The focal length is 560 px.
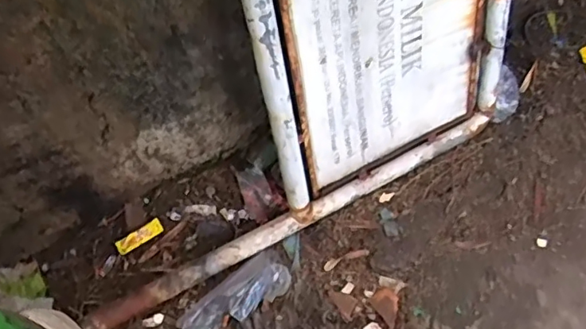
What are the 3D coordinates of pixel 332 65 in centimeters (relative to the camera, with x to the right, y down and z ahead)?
(8.7, -21.8, 123.2)

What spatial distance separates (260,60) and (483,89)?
0.730 m

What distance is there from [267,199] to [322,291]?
283 mm

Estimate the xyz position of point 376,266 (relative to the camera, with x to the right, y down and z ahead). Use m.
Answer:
(0.216, 0.263, 1.440)

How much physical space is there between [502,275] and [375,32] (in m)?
0.693

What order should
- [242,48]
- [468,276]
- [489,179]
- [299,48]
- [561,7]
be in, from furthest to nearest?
[561,7]
[489,179]
[468,276]
[242,48]
[299,48]

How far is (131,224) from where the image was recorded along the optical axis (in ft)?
4.818

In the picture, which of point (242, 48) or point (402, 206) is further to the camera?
point (402, 206)

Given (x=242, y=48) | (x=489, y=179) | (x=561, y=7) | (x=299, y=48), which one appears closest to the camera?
(x=299, y=48)

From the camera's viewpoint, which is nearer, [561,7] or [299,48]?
[299,48]

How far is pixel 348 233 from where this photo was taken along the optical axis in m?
1.479

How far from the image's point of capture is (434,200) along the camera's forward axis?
153.3 cm

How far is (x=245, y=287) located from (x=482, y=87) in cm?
83.1

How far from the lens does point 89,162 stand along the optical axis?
1.303m

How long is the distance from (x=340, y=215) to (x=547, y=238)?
547 mm

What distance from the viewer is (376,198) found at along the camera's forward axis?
154.5 cm

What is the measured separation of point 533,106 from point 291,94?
2.846 feet

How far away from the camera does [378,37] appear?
1260mm

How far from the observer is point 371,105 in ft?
4.532

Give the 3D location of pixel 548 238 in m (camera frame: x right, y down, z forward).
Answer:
(0.675, 0.194, 1.479)

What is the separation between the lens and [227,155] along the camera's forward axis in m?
1.535

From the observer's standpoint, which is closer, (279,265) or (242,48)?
(242,48)

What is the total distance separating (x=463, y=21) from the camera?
1.320 m
